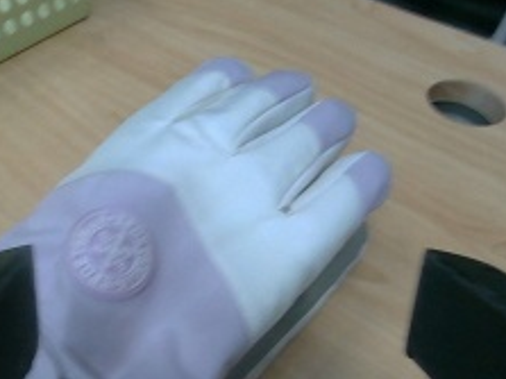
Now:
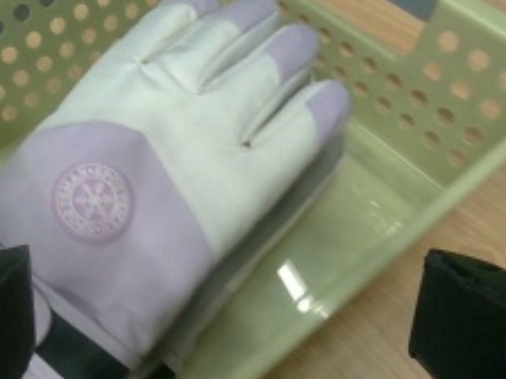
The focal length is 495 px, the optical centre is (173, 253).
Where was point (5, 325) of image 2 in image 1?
on the gripper
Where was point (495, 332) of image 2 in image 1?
on the gripper
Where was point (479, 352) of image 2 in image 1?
on the gripper
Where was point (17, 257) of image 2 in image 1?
on the gripper
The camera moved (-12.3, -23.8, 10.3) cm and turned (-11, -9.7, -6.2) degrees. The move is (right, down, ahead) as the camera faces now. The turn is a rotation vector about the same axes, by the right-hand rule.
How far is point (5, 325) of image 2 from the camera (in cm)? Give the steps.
Match in image 1: it moves with the camera, so can't triangulate
Depth: about 7.8 cm
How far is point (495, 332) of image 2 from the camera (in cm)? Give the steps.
Match in image 1: it moves with the camera, so can't triangulate
Depth: about 7.4 cm
